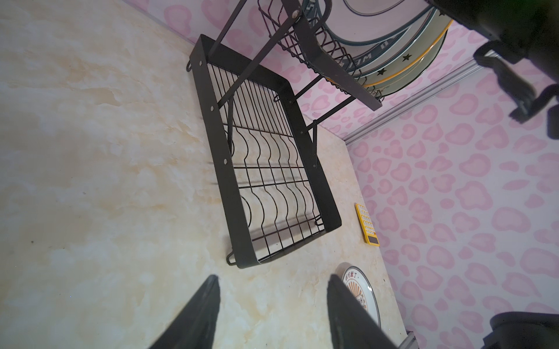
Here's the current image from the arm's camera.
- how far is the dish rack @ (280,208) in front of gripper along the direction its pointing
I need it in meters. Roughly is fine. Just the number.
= 0.29
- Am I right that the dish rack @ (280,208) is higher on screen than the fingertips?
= yes
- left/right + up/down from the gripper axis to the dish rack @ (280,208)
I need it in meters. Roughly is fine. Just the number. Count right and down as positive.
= (0.02, 0.17)
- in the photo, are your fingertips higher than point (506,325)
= yes
